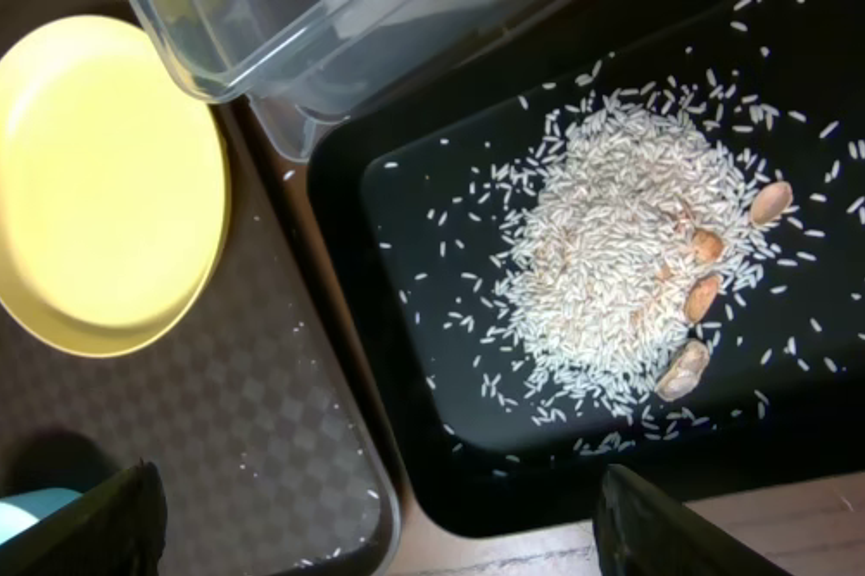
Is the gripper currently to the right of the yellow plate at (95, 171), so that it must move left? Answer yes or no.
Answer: yes
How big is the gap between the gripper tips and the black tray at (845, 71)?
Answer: 24.4 centimeters
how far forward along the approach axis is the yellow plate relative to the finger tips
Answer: 25.4 centimeters
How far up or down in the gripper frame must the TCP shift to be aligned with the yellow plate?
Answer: up 0.9 centimeters
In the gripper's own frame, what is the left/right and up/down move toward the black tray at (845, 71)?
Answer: right 17.6 centimeters, up 6.5 centimeters
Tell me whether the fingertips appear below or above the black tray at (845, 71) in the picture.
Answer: below
